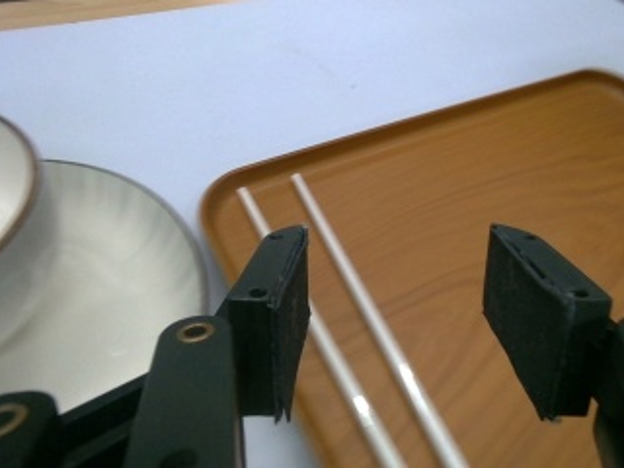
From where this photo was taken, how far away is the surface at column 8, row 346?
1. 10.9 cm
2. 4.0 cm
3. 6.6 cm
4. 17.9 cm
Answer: 4.
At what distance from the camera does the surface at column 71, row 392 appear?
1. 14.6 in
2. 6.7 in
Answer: 2.
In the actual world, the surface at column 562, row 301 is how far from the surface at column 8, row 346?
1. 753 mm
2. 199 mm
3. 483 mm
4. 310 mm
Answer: 2.
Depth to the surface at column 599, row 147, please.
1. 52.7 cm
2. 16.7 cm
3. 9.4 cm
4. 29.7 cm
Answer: 4.
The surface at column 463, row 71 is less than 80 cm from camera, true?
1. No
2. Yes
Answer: 2.
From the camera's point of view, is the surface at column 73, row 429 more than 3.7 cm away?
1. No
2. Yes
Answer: 2.
